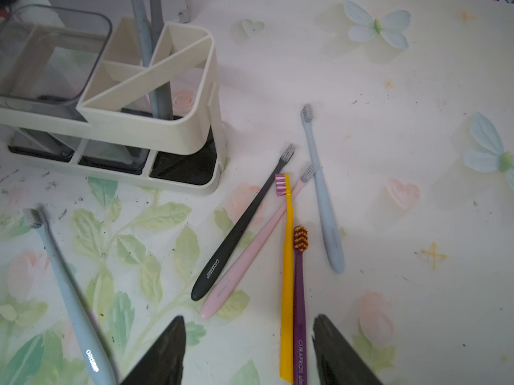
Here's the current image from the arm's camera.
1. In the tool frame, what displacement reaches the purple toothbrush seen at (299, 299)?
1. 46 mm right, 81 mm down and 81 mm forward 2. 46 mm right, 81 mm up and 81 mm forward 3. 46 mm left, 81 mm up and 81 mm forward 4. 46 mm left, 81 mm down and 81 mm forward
1
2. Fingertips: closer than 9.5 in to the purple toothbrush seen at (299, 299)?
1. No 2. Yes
2
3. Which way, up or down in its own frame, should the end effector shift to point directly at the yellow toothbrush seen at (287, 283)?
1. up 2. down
2
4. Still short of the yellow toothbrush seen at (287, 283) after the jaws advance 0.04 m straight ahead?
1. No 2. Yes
2
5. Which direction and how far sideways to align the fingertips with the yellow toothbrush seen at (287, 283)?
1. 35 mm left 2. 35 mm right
2
